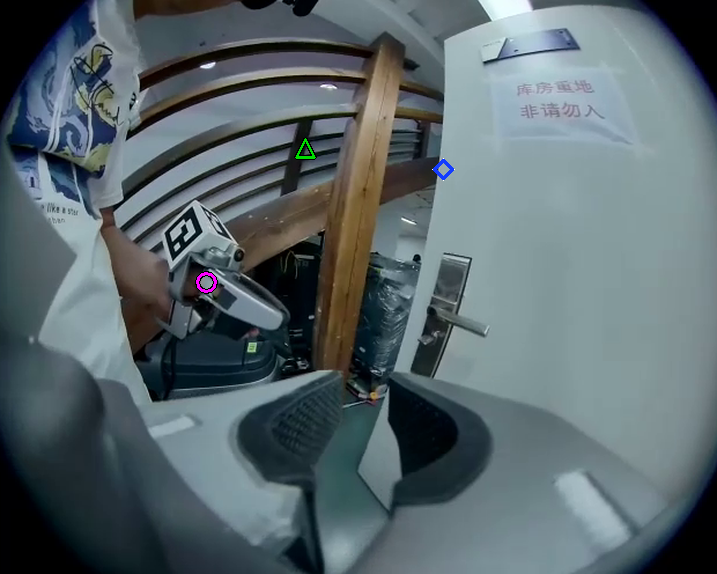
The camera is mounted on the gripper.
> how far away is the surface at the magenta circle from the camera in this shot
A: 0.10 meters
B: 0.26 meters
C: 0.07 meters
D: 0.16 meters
D: 0.16 meters
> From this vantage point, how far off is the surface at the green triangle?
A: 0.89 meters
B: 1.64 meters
B: 1.64 meters
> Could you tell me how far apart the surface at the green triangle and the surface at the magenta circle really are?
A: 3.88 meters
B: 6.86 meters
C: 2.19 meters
C: 2.19 meters
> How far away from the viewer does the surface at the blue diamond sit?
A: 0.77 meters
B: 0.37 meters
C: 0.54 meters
B: 0.37 meters
